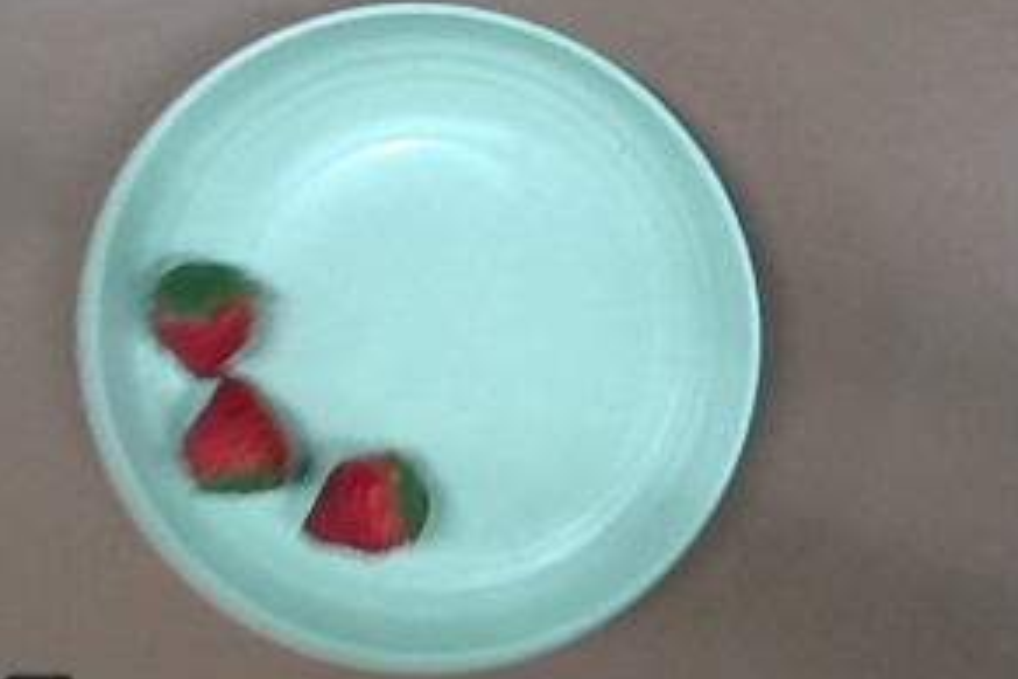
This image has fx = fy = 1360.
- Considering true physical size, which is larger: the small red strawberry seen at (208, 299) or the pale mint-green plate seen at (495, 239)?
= pale mint-green plate
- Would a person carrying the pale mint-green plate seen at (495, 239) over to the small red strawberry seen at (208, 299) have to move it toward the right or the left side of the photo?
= left
